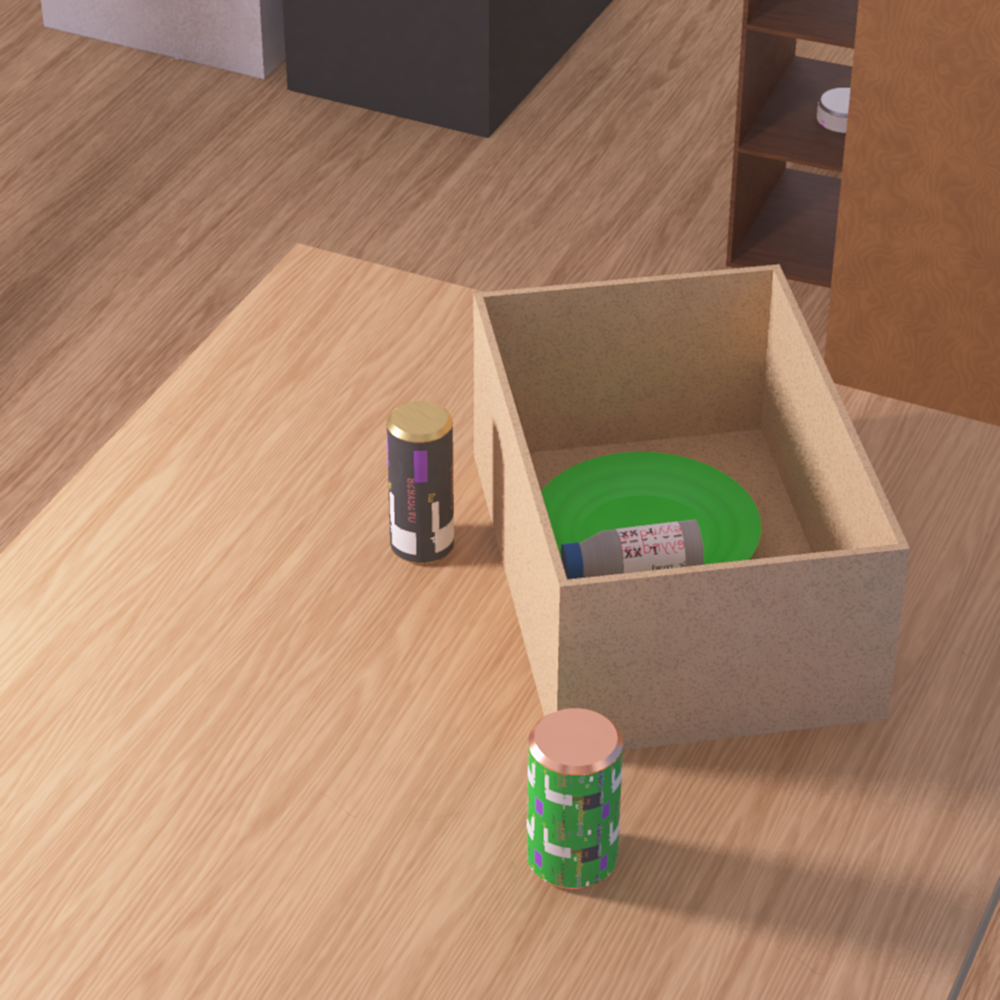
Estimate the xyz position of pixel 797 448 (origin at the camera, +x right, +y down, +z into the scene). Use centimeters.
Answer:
(24.7, -4.3, 220.4)

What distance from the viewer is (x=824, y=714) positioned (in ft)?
6.643

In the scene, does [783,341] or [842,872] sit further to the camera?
[783,341]

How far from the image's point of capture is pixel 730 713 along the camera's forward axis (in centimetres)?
200.7

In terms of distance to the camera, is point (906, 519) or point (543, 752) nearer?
point (543, 752)

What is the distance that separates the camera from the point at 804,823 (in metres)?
1.952

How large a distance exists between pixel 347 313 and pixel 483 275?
1587mm

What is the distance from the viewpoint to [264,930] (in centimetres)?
186.8

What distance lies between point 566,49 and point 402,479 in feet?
8.434

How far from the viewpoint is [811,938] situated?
186.4 cm

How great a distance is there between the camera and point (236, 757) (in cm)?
200.4

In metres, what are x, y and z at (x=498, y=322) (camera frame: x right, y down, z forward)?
(-0.001, -0.148, 2.207)

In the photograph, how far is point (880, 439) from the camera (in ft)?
7.608

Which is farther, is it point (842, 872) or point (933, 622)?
point (933, 622)

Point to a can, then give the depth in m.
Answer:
(574, 798), 1.838 m

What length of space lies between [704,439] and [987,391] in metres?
1.387

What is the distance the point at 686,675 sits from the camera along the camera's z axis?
6.479ft
